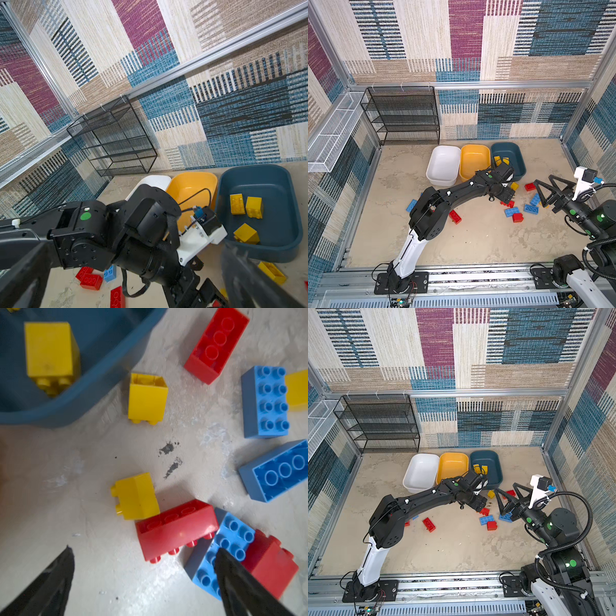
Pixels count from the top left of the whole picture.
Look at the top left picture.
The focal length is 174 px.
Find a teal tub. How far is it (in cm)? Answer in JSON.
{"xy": [266, 181], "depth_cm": 50.3}
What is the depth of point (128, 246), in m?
0.247
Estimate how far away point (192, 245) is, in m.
0.281
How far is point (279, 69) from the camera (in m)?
0.464
